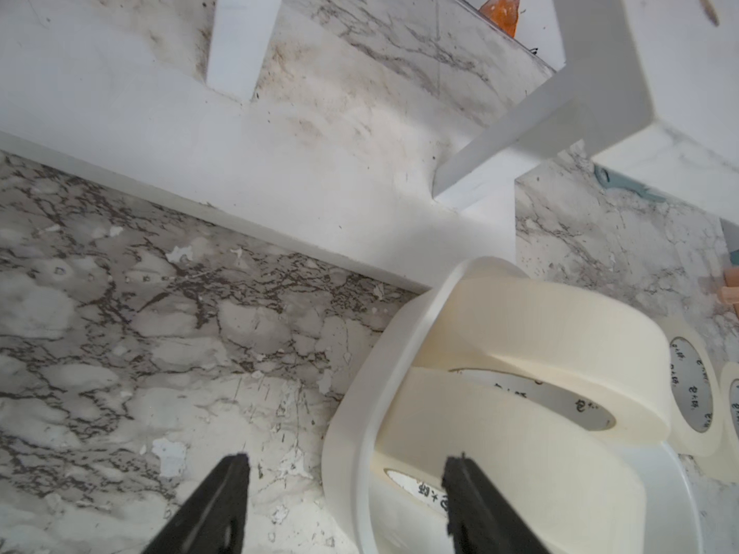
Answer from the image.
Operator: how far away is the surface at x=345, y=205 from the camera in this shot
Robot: 215 mm
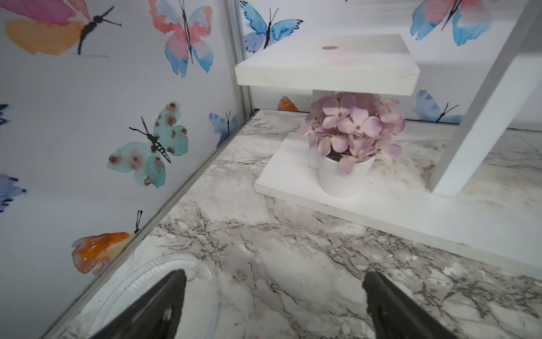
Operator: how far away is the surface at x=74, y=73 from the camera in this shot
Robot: 213 mm
